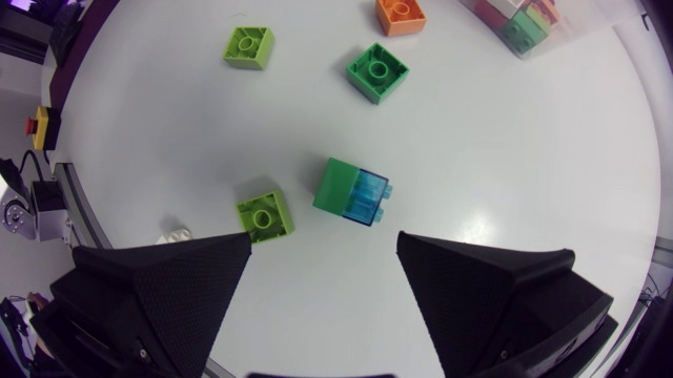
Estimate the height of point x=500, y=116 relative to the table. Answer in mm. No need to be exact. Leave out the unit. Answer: 0
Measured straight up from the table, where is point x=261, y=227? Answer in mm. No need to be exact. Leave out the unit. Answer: 21
